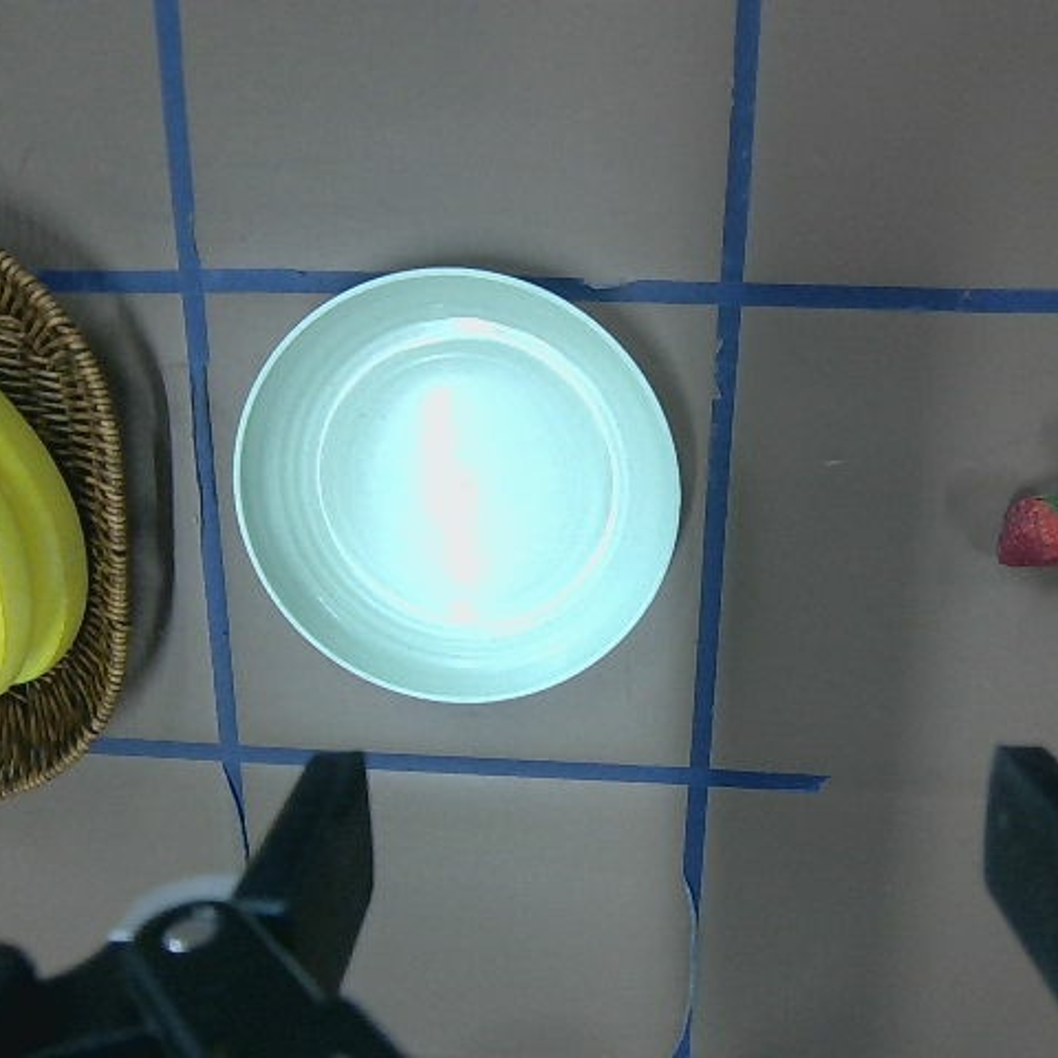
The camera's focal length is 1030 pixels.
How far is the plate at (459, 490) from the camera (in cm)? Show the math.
Actual size: about 19.7 cm
Edge pixels: (254, 384), (658, 586)
Apparent size = sqrt((658 - 254)^2 + (586 - 384)^2) = 452 px
Distance = focal length * actual size / apparent size = 1030 * 19.7 / 452 = 44.9 cm
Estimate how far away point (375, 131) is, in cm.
43.3
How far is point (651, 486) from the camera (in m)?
0.46
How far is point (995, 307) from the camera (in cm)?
44.0
